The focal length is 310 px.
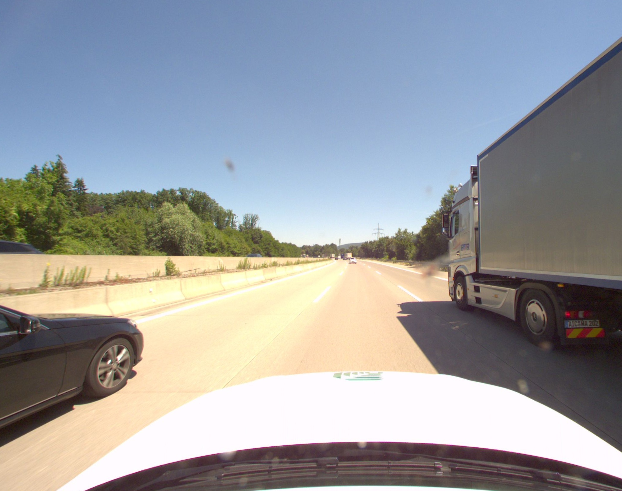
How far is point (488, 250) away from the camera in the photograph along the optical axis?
6488mm

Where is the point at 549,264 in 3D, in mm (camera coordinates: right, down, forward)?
(3648, 278, 4231)

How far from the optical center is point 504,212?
5.54 m

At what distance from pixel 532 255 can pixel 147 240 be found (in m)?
54.7

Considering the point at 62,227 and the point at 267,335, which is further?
the point at 62,227

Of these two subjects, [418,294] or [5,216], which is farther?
[5,216]

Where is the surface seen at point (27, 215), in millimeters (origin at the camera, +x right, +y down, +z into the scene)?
(-27608, -2842, 34908)

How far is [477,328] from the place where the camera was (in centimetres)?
604

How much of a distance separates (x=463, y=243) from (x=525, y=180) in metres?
3.48

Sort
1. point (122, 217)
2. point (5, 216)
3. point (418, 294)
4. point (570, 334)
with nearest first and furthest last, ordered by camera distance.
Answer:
point (570, 334), point (418, 294), point (5, 216), point (122, 217)

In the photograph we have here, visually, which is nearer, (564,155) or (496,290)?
(564,155)

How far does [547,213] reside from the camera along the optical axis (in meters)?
4.29

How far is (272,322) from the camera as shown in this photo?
300 inches

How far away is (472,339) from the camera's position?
5.30 meters

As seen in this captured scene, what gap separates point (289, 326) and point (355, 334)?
178cm

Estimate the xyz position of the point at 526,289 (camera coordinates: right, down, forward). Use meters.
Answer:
(4.01, 0.82, 5.21)

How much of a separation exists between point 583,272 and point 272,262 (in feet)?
103

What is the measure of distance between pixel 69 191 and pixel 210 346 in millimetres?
52032

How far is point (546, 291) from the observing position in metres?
4.62

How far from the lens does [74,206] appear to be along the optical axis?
4762 centimetres

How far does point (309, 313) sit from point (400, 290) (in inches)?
267

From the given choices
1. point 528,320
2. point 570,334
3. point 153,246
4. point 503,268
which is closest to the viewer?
point 570,334

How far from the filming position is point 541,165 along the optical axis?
4.44 m
